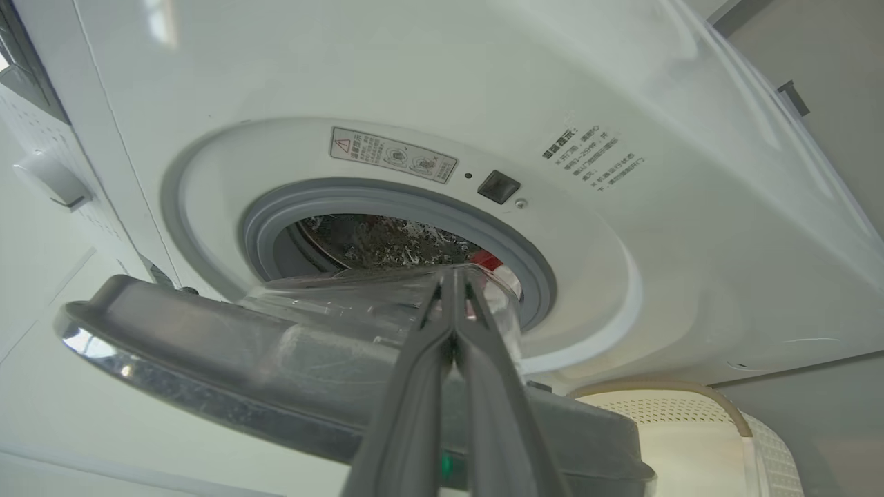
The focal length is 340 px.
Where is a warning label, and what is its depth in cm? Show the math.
Position in the image: (360, 147)
Edges: (331, 140), (453, 169)
Apparent span = sqrt((453 - 331)**2 + (169 - 140)**2) = 125 px
True span ~ 7.6 cm
Distance from the camera = focal length * true span / apparent span = 340 * 7.6 / 125 = 20.7 cm
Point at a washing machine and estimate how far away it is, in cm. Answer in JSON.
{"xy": [560, 130], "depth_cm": 16.7}
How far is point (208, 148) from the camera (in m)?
0.23
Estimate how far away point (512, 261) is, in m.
0.28
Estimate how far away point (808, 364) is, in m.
0.29
